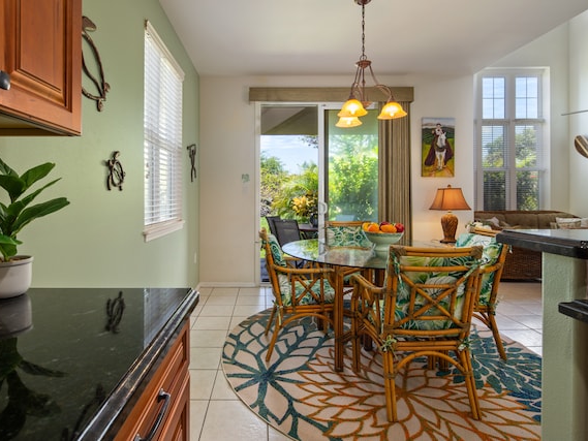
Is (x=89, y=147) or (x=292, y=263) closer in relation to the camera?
(x=89, y=147)

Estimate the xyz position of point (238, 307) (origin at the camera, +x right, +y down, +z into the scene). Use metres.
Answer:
(-0.61, 0.94, 3.51)

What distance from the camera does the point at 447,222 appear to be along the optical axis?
13.3 feet

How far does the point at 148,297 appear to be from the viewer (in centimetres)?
97

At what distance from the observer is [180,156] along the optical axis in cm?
337

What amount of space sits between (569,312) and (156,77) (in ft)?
9.63

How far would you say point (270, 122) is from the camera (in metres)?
4.40

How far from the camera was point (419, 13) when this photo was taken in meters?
2.92

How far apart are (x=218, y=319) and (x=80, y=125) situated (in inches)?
99.2

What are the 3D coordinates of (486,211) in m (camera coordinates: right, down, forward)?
(3.06, -0.15, 5.32)

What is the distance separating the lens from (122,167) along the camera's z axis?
6.45ft

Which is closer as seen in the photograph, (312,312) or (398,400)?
(398,400)

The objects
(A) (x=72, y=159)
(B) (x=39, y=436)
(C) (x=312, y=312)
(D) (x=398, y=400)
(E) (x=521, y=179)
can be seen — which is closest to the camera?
(B) (x=39, y=436)

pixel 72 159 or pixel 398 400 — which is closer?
pixel 72 159

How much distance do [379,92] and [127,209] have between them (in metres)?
3.42

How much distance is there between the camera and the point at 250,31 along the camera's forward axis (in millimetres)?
3141

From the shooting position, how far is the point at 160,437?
72 centimetres

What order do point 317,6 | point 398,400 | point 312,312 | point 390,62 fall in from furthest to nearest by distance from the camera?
point 390,62, point 317,6, point 312,312, point 398,400

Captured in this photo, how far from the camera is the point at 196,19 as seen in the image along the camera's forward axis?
292cm

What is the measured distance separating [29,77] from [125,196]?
1.42 m

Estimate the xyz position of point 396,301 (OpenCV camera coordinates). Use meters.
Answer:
(0.52, 0.42, 1.71)

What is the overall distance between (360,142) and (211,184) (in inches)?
81.2

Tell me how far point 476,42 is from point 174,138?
3300 mm
